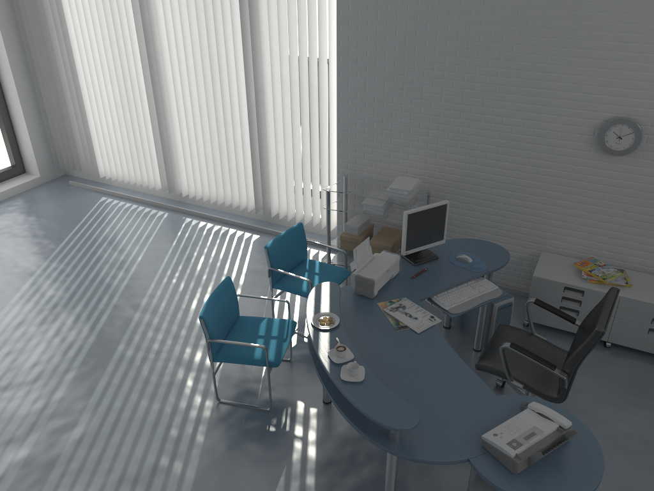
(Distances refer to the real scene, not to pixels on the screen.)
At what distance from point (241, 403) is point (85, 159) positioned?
177 inches

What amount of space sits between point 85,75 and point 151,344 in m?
3.59

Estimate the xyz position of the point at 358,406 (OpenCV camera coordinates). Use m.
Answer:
(0.15, 0.74, 2.60)

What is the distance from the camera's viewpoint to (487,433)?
8.41ft

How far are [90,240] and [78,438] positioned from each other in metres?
2.80

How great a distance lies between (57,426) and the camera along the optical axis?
3701 mm

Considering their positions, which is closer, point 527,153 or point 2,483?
point 2,483

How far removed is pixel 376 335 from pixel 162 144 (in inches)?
159

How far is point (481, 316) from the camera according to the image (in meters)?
4.16

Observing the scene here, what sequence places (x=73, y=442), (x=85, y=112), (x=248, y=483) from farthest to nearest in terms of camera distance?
(x=85, y=112), (x=73, y=442), (x=248, y=483)

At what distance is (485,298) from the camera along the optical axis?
369cm

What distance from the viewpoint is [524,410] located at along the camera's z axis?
8.81 feet

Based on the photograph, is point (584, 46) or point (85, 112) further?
point (85, 112)

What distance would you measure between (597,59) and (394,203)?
5.85ft

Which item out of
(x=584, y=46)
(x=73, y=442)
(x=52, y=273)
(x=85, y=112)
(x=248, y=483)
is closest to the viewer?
(x=248, y=483)

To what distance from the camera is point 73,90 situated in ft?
21.8

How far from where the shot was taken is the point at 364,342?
3223 mm

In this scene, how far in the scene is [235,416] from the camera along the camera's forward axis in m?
3.76

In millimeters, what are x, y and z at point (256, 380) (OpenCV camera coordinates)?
(-506, 965, 4064)

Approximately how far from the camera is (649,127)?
13.0ft

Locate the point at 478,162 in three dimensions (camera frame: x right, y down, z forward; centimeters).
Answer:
(124, -68, 465)

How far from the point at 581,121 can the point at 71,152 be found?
5909mm
